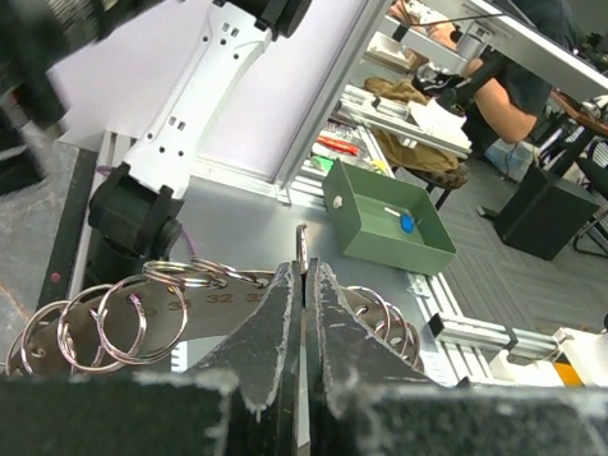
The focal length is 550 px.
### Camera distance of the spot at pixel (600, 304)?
About 124.4 in

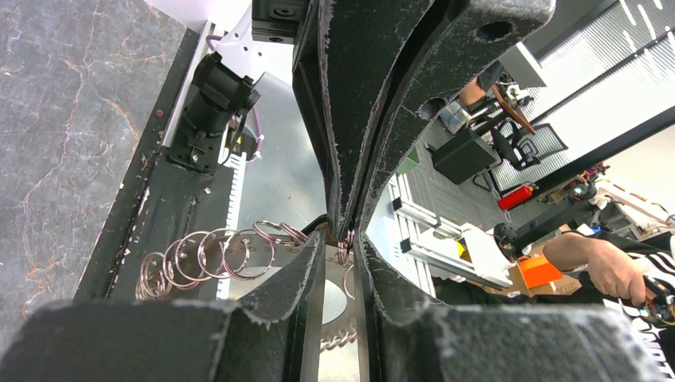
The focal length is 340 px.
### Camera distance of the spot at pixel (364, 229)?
About 6.0 in

